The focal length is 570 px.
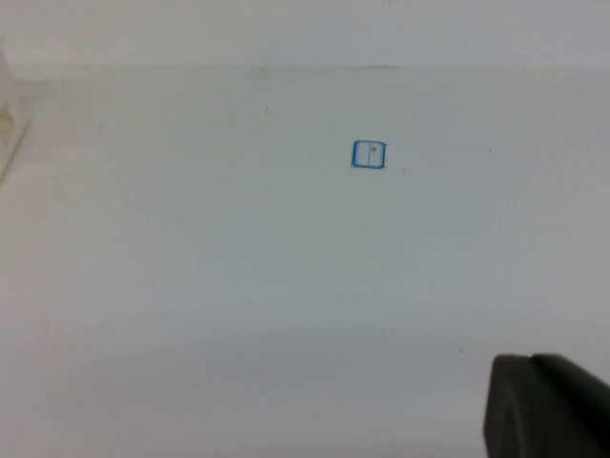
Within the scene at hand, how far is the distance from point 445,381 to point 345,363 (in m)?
0.04

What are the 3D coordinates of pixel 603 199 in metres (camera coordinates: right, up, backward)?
(0.174, 0.020, -0.330)

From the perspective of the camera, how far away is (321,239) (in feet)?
0.99

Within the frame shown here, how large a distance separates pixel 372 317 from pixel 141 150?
180 mm

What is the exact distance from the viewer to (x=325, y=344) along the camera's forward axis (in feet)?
0.83

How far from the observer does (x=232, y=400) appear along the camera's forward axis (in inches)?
9.20

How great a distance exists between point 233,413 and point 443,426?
8.3cm

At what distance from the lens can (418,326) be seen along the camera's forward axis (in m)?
0.26

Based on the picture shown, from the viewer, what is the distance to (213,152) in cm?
35.2

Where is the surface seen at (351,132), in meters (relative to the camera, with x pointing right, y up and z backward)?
(0.035, 0.067, -0.371)

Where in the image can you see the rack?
[7,114]

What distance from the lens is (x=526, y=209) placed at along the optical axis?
0.32 meters

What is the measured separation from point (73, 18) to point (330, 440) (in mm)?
337

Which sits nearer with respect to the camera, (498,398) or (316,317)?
(498,398)

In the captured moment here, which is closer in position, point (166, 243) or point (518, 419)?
point (518, 419)

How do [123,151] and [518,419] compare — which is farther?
[123,151]

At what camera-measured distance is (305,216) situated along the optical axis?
0.31 metres

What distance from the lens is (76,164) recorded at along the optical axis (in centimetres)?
34.0
